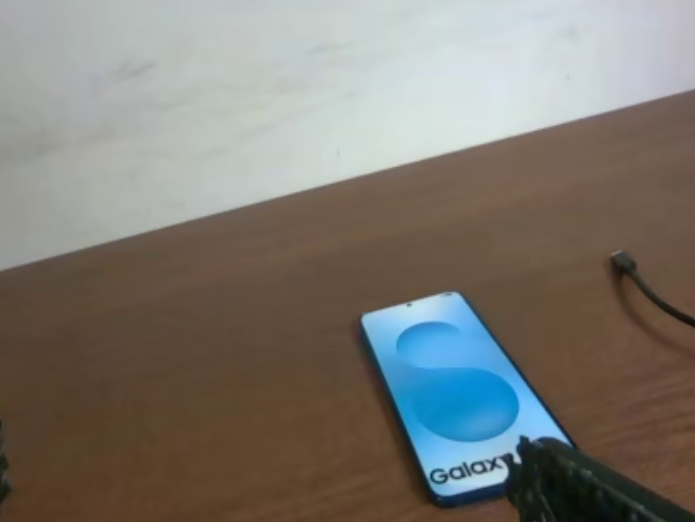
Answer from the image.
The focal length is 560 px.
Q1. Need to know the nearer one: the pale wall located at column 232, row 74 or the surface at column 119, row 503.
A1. The surface at column 119, row 503.

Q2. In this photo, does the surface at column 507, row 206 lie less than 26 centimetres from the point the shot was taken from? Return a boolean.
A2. False

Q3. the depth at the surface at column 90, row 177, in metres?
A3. 0.566 metres.

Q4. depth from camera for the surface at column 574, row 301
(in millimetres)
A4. 399 millimetres.

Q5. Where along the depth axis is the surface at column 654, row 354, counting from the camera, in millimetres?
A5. 345 millimetres.

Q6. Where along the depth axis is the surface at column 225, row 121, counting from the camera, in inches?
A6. 22.7 inches.

